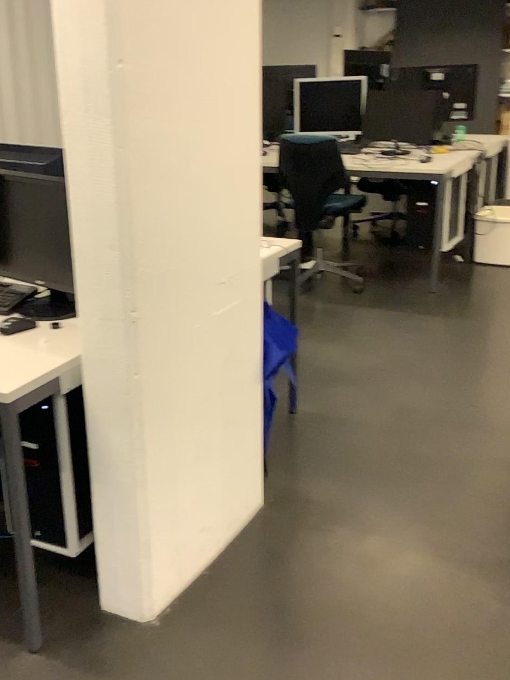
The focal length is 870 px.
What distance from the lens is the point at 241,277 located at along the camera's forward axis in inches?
98.4

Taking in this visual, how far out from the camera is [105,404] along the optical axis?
2162mm

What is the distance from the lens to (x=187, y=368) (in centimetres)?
231

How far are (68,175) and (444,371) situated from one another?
2496 mm

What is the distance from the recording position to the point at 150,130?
1.99m

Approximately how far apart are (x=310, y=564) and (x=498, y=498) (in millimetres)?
751

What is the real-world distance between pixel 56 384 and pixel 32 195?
673 millimetres

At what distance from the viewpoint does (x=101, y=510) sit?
2.30 meters

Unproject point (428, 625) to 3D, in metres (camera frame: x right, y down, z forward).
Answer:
(0.46, 0.76, 2.33)

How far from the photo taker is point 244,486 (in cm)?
274

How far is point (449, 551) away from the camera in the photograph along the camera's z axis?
266 centimetres

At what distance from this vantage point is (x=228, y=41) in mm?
2232

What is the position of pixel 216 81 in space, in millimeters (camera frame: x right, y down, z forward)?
(-100, -664, 2222)

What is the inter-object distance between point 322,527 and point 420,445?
710 millimetres

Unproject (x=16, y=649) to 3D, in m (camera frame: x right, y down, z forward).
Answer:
(-0.62, 0.80, 2.20)

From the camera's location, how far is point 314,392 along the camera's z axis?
151 inches
